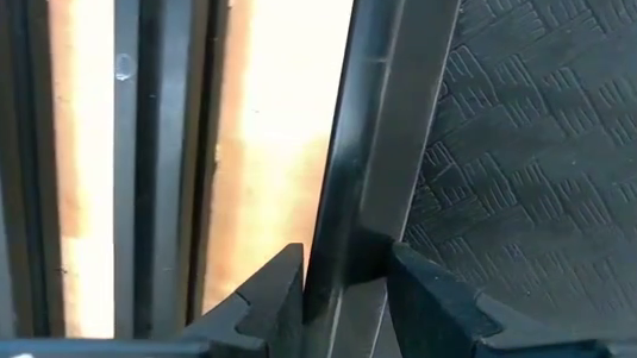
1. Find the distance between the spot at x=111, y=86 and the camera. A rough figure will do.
It's about 11 centimeters away.
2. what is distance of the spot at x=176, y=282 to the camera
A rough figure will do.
About 12 centimeters from the camera.
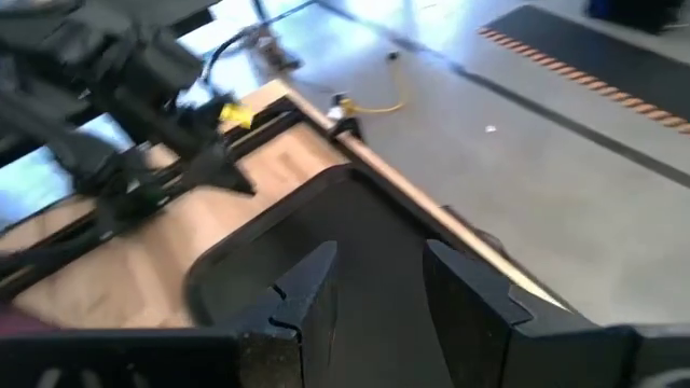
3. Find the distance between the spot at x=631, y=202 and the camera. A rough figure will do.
It's about 146 centimeters away.
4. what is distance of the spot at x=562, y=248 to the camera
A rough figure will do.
About 138 centimeters from the camera.
